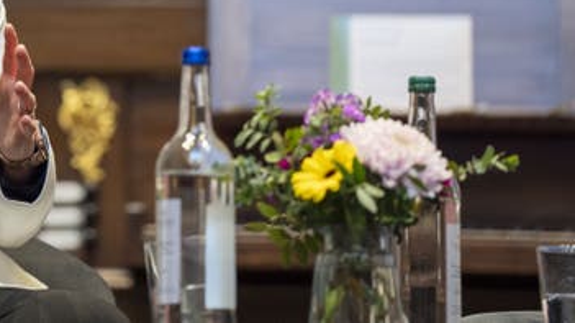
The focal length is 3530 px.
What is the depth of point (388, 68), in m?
9.266
